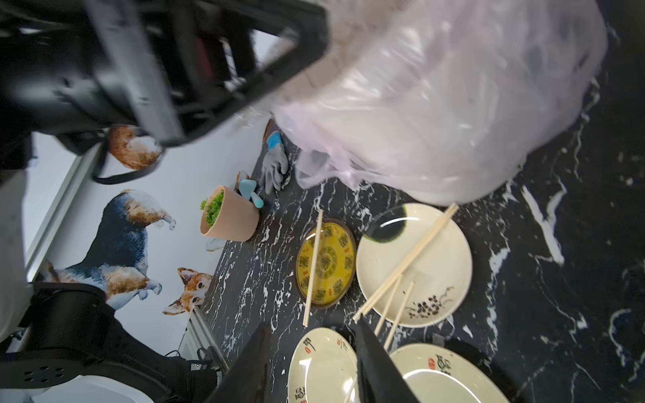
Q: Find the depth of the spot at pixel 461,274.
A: about 256 millimetres
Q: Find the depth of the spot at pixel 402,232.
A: about 324 millimetres
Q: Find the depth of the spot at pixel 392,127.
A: about 152 millimetres
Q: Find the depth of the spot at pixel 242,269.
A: about 642 millimetres
